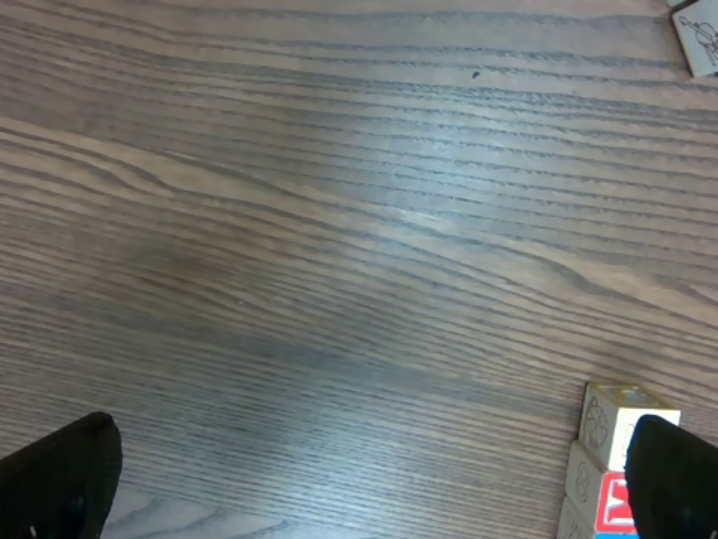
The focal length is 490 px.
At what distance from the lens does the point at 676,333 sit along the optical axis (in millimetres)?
237

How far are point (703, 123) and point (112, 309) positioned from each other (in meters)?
0.286

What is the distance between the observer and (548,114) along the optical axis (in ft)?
0.715

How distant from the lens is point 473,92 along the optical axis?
0.705 feet

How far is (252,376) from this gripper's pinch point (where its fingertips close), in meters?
0.145

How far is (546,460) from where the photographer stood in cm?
24.4

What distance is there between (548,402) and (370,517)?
10.7cm

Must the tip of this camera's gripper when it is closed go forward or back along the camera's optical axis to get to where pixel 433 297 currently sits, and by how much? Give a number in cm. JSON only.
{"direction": "forward", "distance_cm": 13.3}

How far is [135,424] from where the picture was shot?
0.231 meters

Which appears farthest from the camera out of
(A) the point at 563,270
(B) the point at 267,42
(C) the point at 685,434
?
(A) the point at 563,270

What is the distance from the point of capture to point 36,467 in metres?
0.071

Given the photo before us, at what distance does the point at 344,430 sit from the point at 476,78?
17.5 cm

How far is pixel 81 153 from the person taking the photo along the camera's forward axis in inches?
8.30

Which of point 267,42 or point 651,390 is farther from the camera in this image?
point 651,390

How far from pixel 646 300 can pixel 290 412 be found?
0.181m

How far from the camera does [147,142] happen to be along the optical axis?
0.694ft

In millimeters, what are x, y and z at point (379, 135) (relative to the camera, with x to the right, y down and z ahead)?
(9, -59, 216)

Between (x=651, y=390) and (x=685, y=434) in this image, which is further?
(x=651, y=390)

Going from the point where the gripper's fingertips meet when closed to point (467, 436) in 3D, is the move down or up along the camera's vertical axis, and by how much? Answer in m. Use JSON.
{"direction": "down", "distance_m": 0.049}

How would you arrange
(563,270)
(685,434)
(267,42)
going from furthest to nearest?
(563,270) → (267,42) → (685,434)

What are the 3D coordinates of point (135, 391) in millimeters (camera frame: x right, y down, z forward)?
(-105, 57, 228)

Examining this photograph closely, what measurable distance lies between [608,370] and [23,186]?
0.934ft

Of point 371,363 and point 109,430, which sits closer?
point 109,430

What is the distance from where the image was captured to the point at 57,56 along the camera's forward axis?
0.204 metres

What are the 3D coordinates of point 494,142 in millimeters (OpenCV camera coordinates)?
(61, -57, 219)

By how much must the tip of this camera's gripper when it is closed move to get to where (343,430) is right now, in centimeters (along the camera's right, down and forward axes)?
(-0.8, 4.4, 14.1)

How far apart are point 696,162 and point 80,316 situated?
0.295 meters
